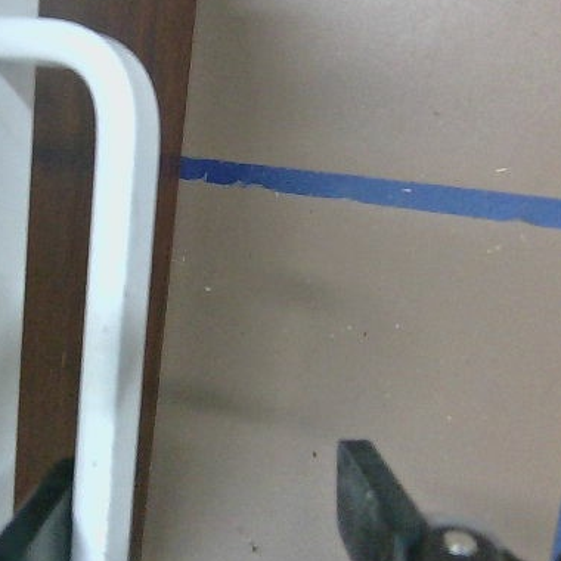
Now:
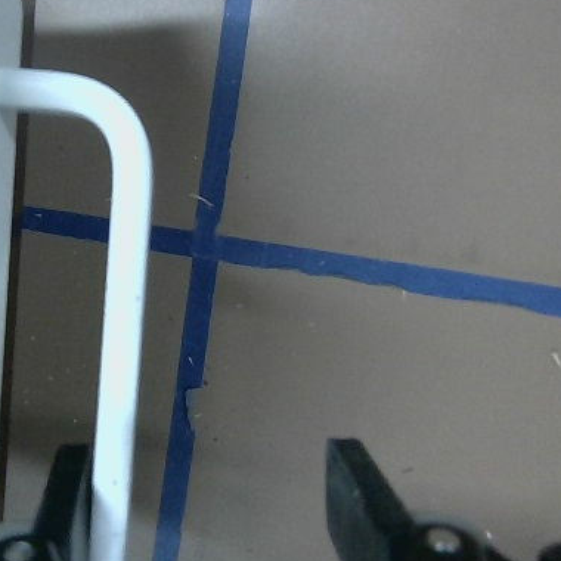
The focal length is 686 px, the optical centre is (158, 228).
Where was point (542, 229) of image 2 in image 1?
out of view
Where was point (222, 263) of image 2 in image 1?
out of view
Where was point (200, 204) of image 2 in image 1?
out of view
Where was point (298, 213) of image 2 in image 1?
out of view
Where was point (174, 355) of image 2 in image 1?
out of view
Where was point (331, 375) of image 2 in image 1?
out of view
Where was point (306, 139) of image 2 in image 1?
out of view
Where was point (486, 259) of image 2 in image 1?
out of view
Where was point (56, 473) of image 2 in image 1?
on the gripper
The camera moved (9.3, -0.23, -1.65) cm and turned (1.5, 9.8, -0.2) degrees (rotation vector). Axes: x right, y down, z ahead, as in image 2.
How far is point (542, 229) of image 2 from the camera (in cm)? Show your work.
Same point in image 1: out of view, so can't triangulate
Depth by eye ≈ 22.4 cm
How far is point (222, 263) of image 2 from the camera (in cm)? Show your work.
Same point in image 1: out of view, so can't triangulate
Depth by eye ≈ 25.4 cm
